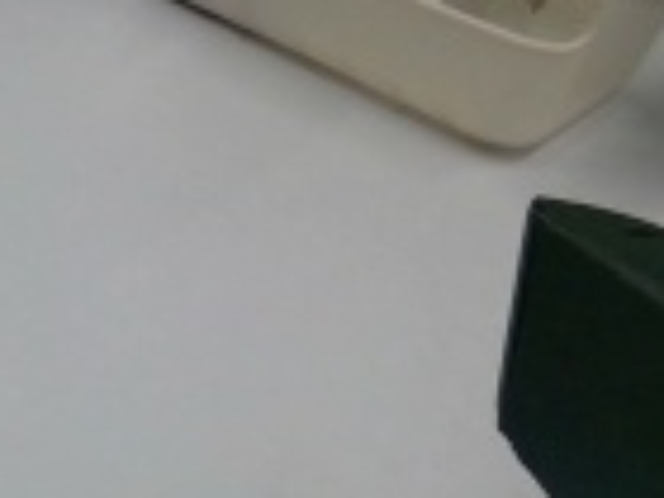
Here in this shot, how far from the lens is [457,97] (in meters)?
0.44

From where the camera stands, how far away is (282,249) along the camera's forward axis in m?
0.36

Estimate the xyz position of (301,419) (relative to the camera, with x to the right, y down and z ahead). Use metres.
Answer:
(-0.009, 0.048, 0.293)

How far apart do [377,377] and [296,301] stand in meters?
0.04

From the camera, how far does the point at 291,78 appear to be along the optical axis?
0.46m

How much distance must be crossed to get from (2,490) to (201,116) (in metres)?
0.21

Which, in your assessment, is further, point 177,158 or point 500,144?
point 500,144

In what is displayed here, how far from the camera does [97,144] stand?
0.38 metres

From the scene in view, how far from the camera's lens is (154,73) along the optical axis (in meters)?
0.44

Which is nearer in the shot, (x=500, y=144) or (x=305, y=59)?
(x=500, y=144)

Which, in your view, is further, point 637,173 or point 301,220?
point 637,173

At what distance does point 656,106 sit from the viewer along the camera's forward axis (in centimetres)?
53.0

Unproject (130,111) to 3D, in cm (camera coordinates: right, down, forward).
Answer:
(-8.1, -5.5, 40.9)

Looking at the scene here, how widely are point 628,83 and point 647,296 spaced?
18.56 inches

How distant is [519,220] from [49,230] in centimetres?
17.7

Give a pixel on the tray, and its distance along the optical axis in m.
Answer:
(519, 73), 0.422 m

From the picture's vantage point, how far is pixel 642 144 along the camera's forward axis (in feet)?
1.61

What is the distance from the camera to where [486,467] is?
29.7 cm
